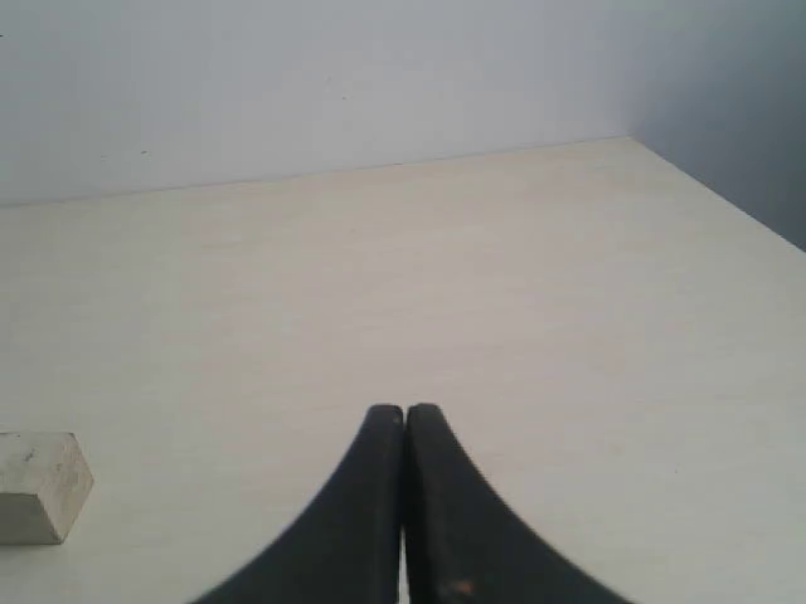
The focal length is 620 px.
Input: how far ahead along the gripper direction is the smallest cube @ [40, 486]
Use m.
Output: 0.141 m
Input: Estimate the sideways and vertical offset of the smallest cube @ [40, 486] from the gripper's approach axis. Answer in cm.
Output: 16.7 cm to the left, 12.3 cm down
